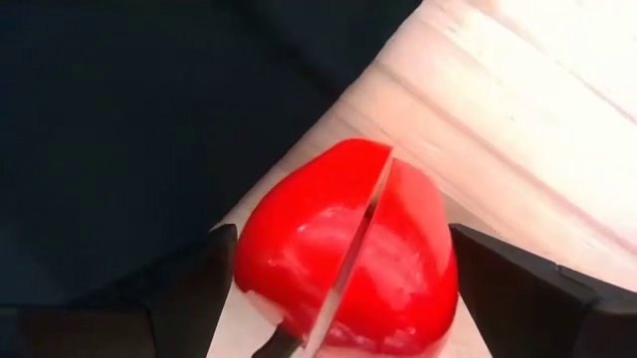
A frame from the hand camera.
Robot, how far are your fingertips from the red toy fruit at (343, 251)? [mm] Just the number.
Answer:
38
